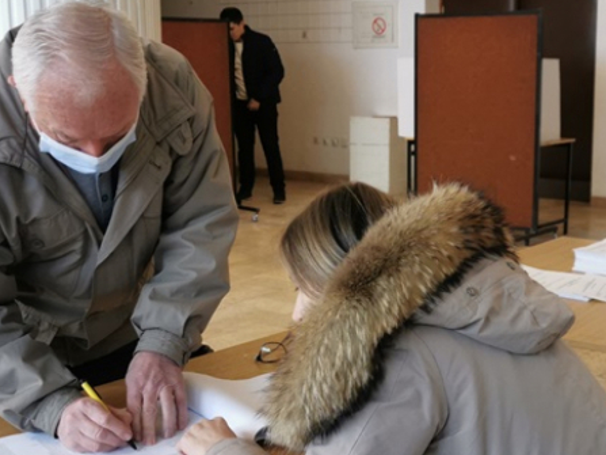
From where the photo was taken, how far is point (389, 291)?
3.49ft

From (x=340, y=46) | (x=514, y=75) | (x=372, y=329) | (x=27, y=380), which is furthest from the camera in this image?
(x=340, y=46)

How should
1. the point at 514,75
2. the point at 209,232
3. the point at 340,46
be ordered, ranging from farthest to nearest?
the point at 340,46 → the point at 514,75 → the point at 209,232

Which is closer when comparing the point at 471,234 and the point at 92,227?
the point at 471,234

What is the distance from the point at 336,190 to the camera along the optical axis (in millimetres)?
1223

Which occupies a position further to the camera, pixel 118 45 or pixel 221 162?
pixel 221 162

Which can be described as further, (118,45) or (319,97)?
(319,97)

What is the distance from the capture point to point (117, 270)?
5.77 ft

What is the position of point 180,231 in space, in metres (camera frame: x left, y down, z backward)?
(0.23, 0.01, -1.80)

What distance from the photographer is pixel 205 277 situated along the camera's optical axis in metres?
1.77

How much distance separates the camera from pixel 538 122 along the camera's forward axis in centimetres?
607

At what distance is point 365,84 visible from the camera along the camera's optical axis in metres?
9.71

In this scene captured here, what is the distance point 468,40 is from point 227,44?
2559mm

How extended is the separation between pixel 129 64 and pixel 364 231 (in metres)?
0.59

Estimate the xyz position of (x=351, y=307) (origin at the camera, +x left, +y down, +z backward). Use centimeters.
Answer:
(-6, 9, -108)

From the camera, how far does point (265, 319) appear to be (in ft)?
16.2

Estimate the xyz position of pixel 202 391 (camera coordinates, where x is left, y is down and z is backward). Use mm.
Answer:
(166, 273, -1583)

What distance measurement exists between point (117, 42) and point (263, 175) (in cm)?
941

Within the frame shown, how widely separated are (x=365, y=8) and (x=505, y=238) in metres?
8.58

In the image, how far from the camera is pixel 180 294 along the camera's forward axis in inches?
68.3

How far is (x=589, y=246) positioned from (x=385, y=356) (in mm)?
2004

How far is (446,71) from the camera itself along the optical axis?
640cm

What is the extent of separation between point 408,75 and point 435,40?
548 millimetres
